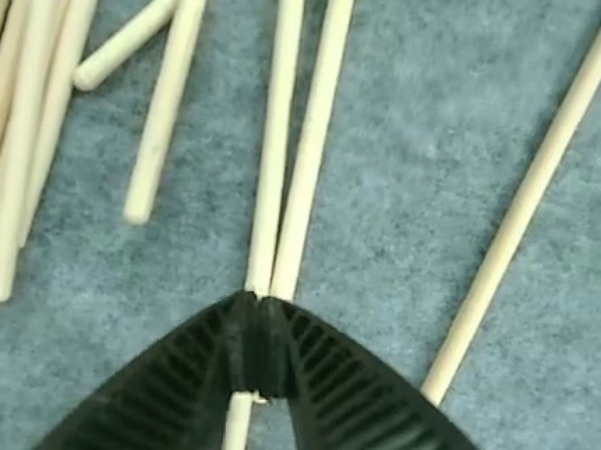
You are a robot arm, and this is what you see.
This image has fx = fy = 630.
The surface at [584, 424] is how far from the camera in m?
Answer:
0.165
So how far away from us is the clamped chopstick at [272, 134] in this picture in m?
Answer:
0.149
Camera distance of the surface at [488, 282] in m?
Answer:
0.156
